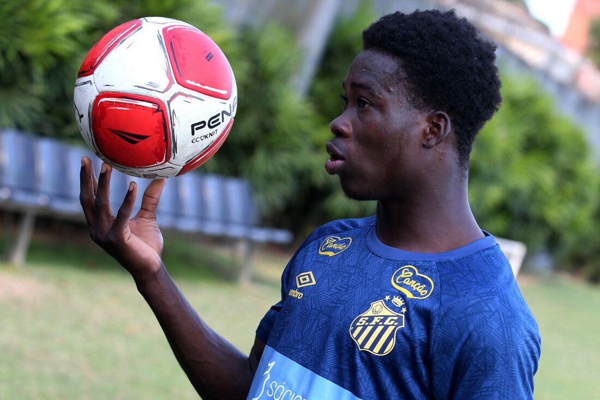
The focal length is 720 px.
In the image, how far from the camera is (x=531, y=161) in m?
13.5

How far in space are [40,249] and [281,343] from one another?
6.61 metres

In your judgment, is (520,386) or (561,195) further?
(561,195)

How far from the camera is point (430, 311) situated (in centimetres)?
160

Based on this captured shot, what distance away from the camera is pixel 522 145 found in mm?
13734

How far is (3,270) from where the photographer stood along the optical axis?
6.65 m

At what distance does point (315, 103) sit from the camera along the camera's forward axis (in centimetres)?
1091

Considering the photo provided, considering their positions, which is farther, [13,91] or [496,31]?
[496,31]

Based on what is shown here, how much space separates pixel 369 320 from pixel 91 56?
1.16 meters

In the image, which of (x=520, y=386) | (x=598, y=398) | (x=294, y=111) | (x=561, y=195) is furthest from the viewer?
(x=561, y=195)

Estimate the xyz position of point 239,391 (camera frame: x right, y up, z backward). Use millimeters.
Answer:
(-177, -558, -2098)

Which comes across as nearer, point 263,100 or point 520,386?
point 520,386

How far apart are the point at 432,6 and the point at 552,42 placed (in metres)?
13.5

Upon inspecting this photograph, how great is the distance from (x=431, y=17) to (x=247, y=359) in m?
1.12

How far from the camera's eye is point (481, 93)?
5.79ft

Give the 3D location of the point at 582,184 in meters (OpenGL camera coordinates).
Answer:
(5.72, 0.31, -14.55)

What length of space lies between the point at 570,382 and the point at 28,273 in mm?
5297

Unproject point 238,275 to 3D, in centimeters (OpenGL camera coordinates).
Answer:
(-76, -93, -888)

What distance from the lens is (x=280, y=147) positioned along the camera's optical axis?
9789 millimetres

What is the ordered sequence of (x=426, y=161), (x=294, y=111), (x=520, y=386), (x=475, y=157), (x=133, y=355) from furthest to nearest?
(x=475, y=157) → (x=294, y=111) → (x=133, y=355) → (x=426, y=161) → (x=520, y=386)

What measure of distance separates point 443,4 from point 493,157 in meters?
4.84

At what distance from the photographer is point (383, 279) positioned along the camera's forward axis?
173 cm

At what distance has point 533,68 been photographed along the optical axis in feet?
52.3
